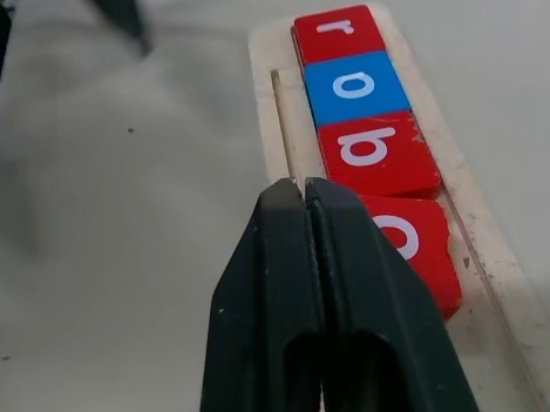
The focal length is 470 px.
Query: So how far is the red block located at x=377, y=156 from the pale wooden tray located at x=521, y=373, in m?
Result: 0.065
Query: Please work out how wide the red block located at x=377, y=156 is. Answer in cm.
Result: 3.1
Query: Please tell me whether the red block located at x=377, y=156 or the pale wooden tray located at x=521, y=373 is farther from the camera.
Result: red block
